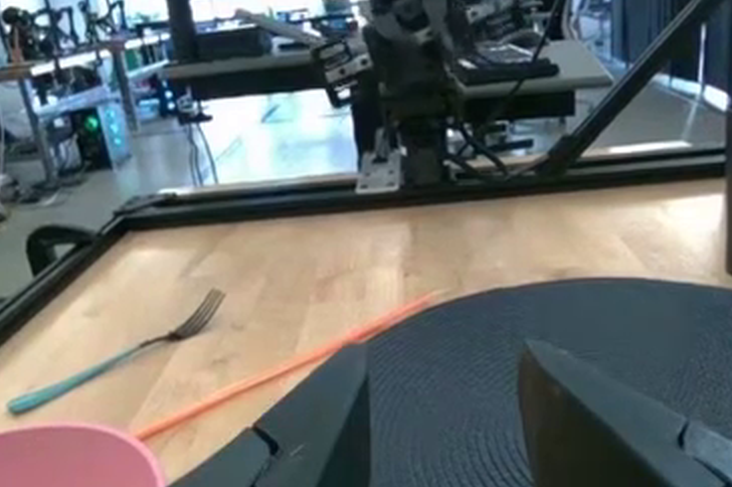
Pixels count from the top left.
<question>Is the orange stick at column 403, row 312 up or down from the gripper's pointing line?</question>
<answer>It's down.</answer>
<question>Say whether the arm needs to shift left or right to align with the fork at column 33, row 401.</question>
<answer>I'm going with left.</answer>
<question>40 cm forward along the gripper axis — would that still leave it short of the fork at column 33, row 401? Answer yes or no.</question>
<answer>No.</answer>
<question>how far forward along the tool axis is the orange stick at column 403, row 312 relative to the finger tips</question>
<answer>Looks like 0.371 m.</answer>
